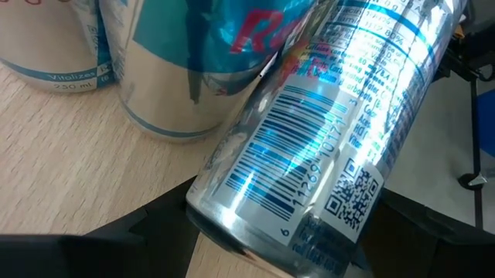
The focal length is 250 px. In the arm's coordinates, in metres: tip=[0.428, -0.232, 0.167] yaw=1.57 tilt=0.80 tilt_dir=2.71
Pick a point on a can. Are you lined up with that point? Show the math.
Can: at (284, 192)
Where the gripper would land if lowered vertically: (272, 185)
Offset right in the image ≈ -0.014 m (as if seen from straight overhead; perspective puts the point's pixel right of the landing spot)
Offset up in the image ≈ -0.009 m
Image right, in the arm's axes = (cos(yaw), sin(yaw)) = (cos(1.57), sin(1.57)) = (0.001, 1.000)
Image up, in the arm's axes = (-sin(yaw), cos(yaw)) = (-1.000, 0.001)
Move = offset right × image right + offset up × image up = -0.014 × (0.001, 1.000) + (-0.009) × (-1.000, 0.001) = (0.009, -0.014) m
New position = tip + move = (0.428, -0.232) + (0.009, -0.014) = (0.437, -0.246) m
Length of the move = √(0.009² + (-0.014)²) = 0.017 m
Lined up (within 0.02 m)? 0.017 < 0.02, so yes
